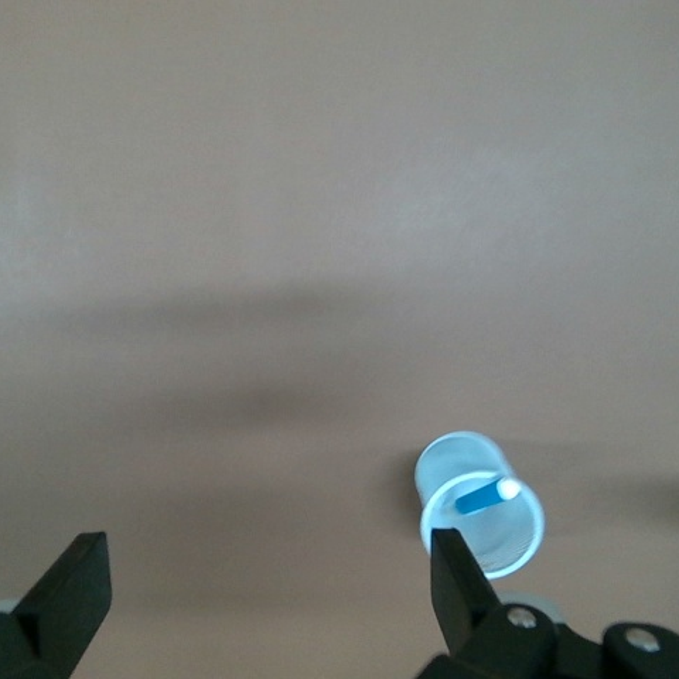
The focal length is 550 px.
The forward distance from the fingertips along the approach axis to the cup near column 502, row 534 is 11 inches.
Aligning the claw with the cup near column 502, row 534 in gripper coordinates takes 7 inches right and 5 inches down.
